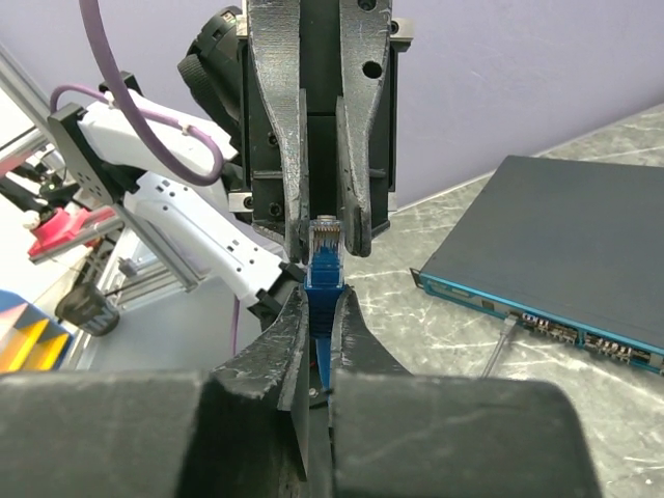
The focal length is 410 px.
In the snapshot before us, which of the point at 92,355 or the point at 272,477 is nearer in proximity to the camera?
the point at 272,477

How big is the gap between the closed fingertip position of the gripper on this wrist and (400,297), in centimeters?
48.2

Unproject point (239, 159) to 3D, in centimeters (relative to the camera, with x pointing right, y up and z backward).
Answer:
(-8.2, 7.1, -33.0)

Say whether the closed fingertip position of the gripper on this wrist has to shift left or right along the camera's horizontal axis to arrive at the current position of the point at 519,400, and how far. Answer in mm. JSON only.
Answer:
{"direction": "right", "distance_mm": 19}

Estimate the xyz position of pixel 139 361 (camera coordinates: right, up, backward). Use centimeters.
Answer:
(-36.3, -20.8, -73.5)

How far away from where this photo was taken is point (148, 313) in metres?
0.835

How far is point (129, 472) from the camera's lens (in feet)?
0.095

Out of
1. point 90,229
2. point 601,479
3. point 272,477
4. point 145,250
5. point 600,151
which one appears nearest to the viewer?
point 272,477

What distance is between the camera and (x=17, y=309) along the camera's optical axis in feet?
6.801

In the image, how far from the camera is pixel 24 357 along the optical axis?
2.056 meters

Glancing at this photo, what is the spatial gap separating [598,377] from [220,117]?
452 millimetres

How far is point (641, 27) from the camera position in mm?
674

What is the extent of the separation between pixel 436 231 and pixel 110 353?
65.9cm

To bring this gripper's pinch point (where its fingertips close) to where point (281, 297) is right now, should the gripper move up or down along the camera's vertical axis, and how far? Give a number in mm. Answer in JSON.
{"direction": "down", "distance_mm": 43}

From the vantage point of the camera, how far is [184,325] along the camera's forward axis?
762mm

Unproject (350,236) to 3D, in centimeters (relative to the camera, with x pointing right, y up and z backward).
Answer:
(0.3, 0.3, -11.3)

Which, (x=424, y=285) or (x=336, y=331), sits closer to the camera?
(x=336, y=331)

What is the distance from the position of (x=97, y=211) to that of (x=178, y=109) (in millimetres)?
912

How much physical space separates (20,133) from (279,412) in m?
1.003

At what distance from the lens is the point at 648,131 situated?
2.212ft

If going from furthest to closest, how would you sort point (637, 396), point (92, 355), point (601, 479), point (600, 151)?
point (92, 355) > point (600, 151) > point (637, 396) > point (601, 479)

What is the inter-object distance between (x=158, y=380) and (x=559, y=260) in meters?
0.552

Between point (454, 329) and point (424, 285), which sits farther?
point (424, 285)

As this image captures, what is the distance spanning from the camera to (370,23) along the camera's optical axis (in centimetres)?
16.3

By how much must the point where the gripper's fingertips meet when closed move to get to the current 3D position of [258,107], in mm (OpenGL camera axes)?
(-31, 80, -31)

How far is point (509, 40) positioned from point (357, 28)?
0.616 m

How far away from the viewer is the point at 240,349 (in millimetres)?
664
